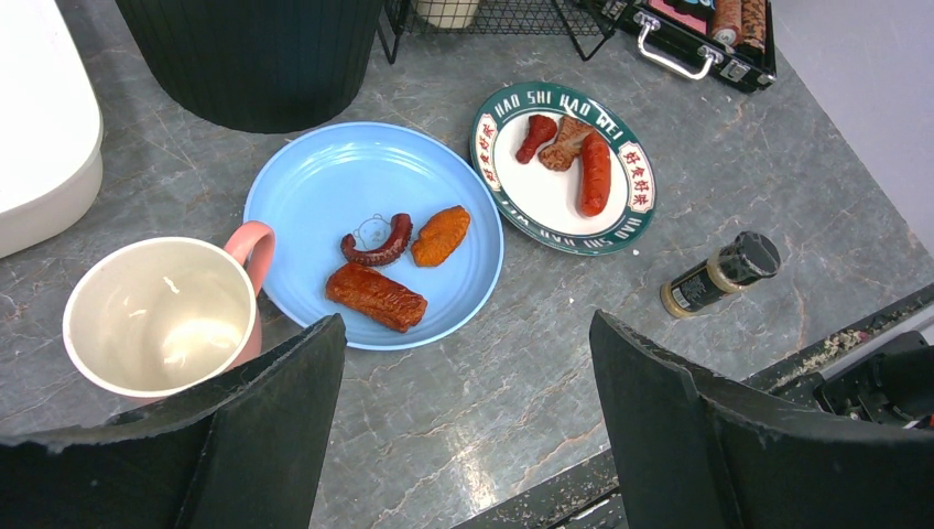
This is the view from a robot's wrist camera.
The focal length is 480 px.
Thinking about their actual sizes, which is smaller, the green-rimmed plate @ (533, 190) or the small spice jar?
the small spice jar
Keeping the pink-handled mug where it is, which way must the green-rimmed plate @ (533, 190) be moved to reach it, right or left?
left
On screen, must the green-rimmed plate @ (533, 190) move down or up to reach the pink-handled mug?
down
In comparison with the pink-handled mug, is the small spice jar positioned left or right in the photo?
right
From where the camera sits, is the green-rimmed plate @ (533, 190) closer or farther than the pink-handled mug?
farther
